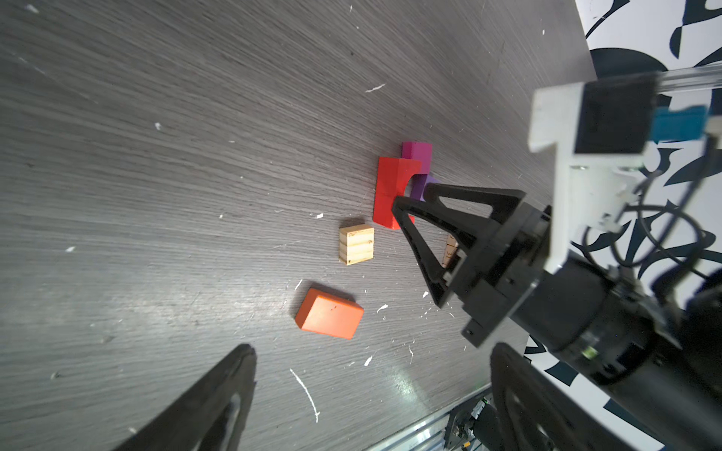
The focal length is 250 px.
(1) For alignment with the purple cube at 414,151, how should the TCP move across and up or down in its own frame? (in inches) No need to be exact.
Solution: right: 2 inches / up: 1 inch
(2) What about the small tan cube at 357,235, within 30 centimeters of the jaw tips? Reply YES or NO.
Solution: YES
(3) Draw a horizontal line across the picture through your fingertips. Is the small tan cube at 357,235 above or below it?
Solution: above
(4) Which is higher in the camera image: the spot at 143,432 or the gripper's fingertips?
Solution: the gripper's fingertips
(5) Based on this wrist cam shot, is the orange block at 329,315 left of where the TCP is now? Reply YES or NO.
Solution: YES
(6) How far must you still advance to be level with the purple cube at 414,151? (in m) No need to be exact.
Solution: 0.19 meters
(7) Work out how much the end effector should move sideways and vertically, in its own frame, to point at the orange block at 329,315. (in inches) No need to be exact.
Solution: left: 1 inch; down: 3 inches
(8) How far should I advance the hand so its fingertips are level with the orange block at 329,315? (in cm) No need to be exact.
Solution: 10 centimeters
